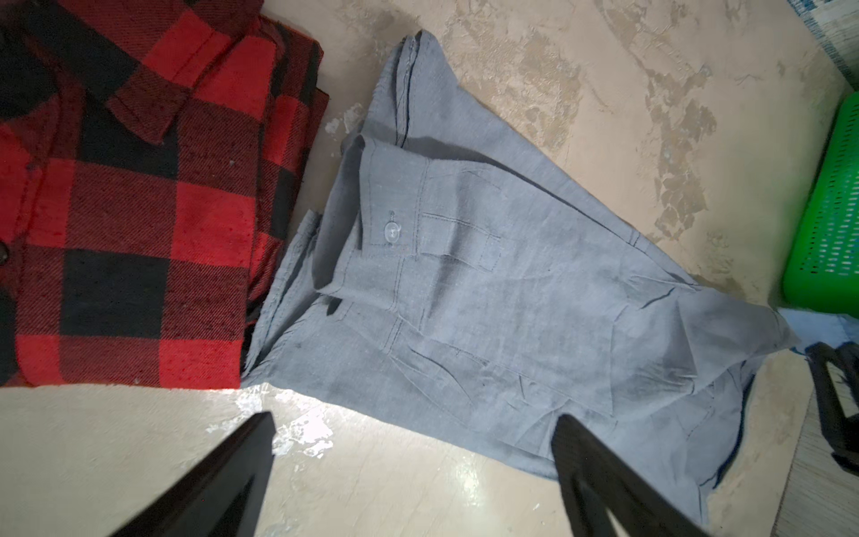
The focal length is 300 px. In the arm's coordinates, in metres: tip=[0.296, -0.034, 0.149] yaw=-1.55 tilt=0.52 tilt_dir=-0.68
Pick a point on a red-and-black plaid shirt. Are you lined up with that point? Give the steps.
Red-and-black plaid shirt: at (162, 101)
Spot straight below the gripper: (347, 325)
Error right in the picture: about -0.086 m
Error up in the picture: about 0.115 m
Picture right, in the arm's axes = (cos(yaw), sin(yaw)) = (cos(-1.55), sin(-1.55)) = (0.021, -1.000)
Picture up, in the arm's axes = (-sin(yaw), cos(yaw)) = (1.000, 0.021)
Move = error right * picture right + error up * picture up = -0.086 * (0.021, -1.000) + 0.115 * (1.000, 0.021) = (0.113, 0.088) m
New position = tip + move = (0.296, -0.034) + (0.113, 0.088) = (0.409, 0.054) m
Length of the move = sqrt(0.113^2 + 0.088^2) = 0.143 m
Lined up (within 0.02 m)? 0.143 >= 0.02, so no
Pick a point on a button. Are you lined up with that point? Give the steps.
Button: at (392, 230)
Spot straight below the gripper: (347, 325)
Error right in the picture: about 0.025 m
Error up in the picture: about 0.061 m
Picture right, in the arm's axes = (cos(yaw), sin(yaw)) = (cos(-1.55), sin(-1.55)) = (0.021, -1.000)
Picture up, in the arm's axes = (-sin(yaw), cos(yaw)) = (1.000, 0.021)
Move = error right * picture right + error up * picture up = 0.025 * (0.021, -1.000) + 0.061 * (1.000, 0.021) = (0.062, -0.024) m
New position = tip + move = (0.296, -0.034) + (0.062, -0.024) = (0.358, -0.058) m
Length of the move = sqrt(0.062^2 + (-0.024)^2) = 0.066 m
Lined up (within 0.02 m)? 0.066 >= 0.02, so no
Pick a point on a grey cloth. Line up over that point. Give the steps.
Grey cloth: at (472, 308)
Spot straight below the gripper: (347, 325)
Error right in the picture: about 0.100 m
Error up in the picture: about 0.003 m
Picture right, in the arm's axes = (cos(yaw), sin(yaw)) = (cos(-1.55), sin(-1.55)) = (0.021, -1.000)
Picture up, in the arm's axes = (-sin(yaw), cos(yaw)) = (1.000, 0.021)
Move = error right * picture right + error up * picture up = 0.100 * (0.021, -1.000) + 0.003 * (1.000, 0.021) = (0.005, -0.100) m
New position = tip + move = (0.296, -0.034) + (0.005, -0.100) = (0.301, -0.134) m
Length of the move = sqrt(0.005^2 + (-0.100)^2) = 0.100 m
Lined up before moving (within 0.02 m)? 0.100 >= 0.02, so no
